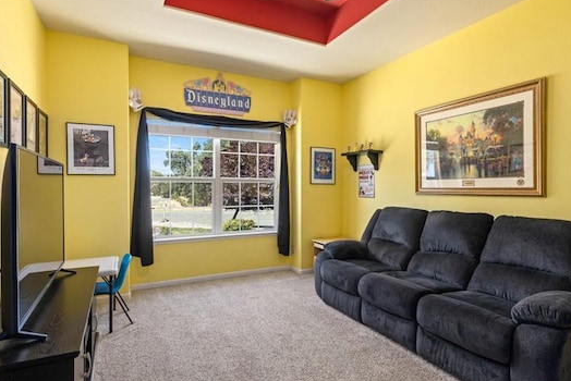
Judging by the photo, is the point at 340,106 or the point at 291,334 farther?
the point at 340,106

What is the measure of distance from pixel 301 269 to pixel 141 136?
2766mm

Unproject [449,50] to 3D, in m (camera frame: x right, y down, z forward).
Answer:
(1.68, -1.44, 3.35)

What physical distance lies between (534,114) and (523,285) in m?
1.39

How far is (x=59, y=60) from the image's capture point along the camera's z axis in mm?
3300

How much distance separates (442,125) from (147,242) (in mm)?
3564

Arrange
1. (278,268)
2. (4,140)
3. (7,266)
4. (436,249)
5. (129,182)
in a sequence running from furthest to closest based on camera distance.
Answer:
1. (278,268)
2. (129,182)
3. (436,249)
4. (4,140)
5. (7,266)

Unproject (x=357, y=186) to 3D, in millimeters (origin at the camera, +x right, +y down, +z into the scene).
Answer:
(1036, -54, 4680)

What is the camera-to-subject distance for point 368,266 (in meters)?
3.27

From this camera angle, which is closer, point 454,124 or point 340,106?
point 454,124

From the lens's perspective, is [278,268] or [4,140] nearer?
[4,140]

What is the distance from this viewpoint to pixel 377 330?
280cm

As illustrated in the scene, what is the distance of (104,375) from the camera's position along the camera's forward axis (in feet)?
7.19

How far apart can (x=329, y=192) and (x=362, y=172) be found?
60 centimetres

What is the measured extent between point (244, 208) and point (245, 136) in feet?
3.38

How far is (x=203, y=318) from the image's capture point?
3.12 m

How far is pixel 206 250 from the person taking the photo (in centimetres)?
439

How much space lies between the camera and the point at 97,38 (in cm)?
343

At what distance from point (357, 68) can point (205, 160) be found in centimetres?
238

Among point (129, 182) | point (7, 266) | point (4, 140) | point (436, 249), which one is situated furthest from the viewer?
point (129, 182)

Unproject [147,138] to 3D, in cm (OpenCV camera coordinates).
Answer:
(-167, -63, 396)

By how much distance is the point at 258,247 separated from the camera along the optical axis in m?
4.74

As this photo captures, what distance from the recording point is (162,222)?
4.23 meters
